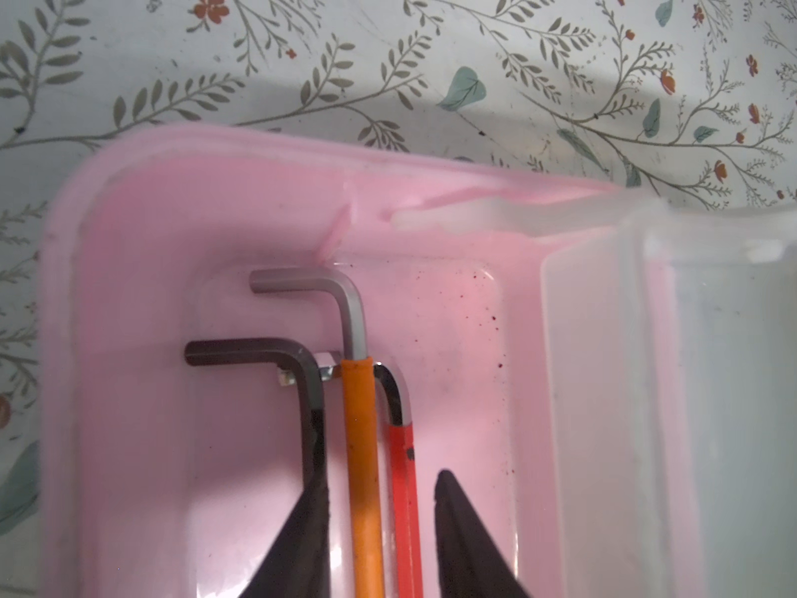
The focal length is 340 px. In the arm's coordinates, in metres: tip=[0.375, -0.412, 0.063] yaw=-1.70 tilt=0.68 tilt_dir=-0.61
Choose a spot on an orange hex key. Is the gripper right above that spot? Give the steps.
Orange hex key: pixel (361, 466)
Going straight down, the gripper lands at: (353, 465)
Offset right in the image ~ 0.003 m
Offset up in the image ~ -0.001 m
Image right, in the arm's axes = (cos(yaw), sin(yaw)) = (cos(-1.70), sin(-1.70)) = (-0.129, -0.992)
Image up, in the arm's axes = (-sin(yaw), cos(yaw)) = (0.992, -0.129)
Move = offset right * image right + offset up * image up = 0.003 * (-0.129, -0.992) + (-0.001) * (0.992, -0.129) = (-0.001, -0.003) m
Goal = tip + move = (0.375, -0.412) + (-0.001, -0.003) = (0.374, -0.415) m
Length of the move = sqrt((-0.001)**2 + (-0.003)**2) = 0.003 m
Lined up (within 0.02 m)? 0.003 < 0.02, so yes
